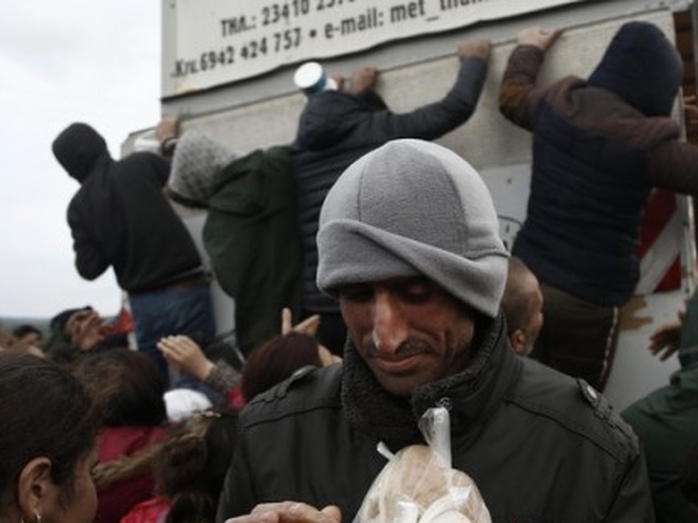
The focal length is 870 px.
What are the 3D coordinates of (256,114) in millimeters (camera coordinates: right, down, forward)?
(-496, -795, 4852)

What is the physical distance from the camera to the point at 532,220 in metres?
3.57

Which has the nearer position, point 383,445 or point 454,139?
point 383,445

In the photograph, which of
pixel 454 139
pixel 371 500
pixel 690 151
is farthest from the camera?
pixel 454 139

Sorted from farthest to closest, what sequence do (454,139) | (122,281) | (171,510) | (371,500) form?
(122,281)
(454,139)
(171,510)
(371,500)

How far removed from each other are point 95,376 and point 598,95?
2124 mm

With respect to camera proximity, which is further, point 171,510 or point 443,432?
point 171,510

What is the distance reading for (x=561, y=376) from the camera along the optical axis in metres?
1.62

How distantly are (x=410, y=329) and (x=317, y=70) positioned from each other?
2.93 m

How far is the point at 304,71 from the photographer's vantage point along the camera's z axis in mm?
4230

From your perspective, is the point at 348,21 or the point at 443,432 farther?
the point at 348,21

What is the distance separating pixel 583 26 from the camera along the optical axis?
363 cm

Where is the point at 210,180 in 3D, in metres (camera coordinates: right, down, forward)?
(-0.69, -0.41, 4.50)

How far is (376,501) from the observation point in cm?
126

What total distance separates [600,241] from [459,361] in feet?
6.39

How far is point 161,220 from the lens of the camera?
4824 millimetres

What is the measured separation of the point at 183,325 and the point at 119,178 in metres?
0.90

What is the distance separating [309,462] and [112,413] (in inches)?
66.6

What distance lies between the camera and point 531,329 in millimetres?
2793

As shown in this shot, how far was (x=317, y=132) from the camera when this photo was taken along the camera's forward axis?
4003 millimetres

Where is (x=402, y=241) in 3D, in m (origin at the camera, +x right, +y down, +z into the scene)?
(0.09, -0.03, 1.44)

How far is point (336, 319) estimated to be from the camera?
13.7ft

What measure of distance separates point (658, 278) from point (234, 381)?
1.88m
